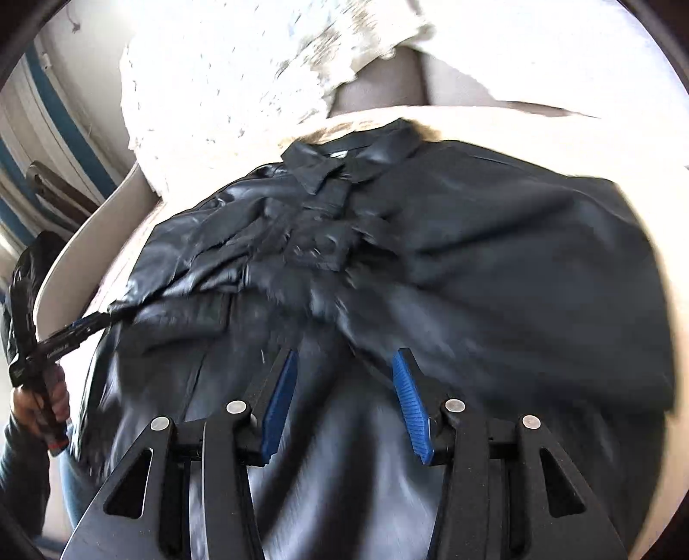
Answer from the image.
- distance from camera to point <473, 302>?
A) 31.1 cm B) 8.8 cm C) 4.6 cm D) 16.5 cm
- D)
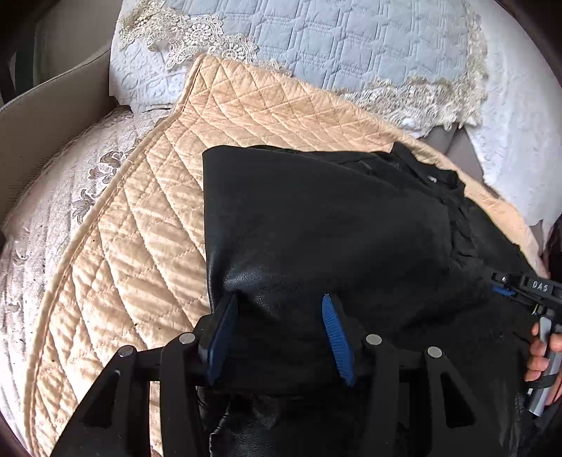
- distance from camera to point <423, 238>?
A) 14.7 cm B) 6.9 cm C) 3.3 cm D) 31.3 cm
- A)
